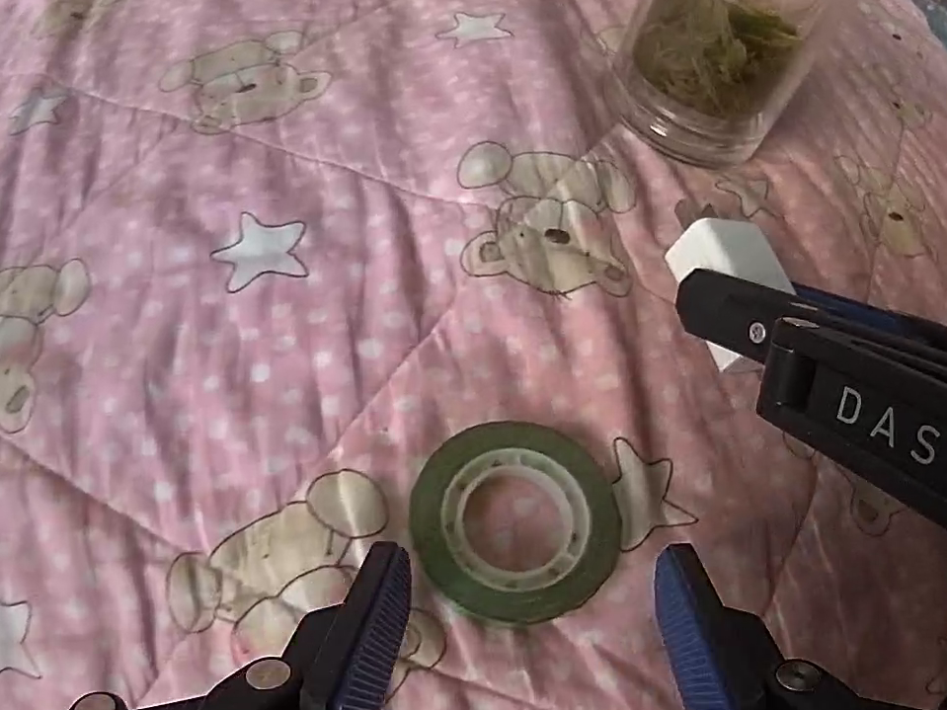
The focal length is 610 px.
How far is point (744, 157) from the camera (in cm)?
21.8
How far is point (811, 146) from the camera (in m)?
0.237
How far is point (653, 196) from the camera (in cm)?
19.7
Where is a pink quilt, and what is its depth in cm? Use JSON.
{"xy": [142, 246], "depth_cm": 15.0}
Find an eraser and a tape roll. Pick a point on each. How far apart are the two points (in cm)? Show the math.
Eraser: at (741, 251), depth ≈ 16.8 cm
Tape roll: at (526, 451), depth ≈ 14.5 cm
Difference in the image plane ≈ 8.4 cm
Depth difference = 16.8 − 14.5 = 2.3 cm
Distance = √(difference in the image plane² + depth difference²) = √(8.4² + 2.3²) = 8.7 cm
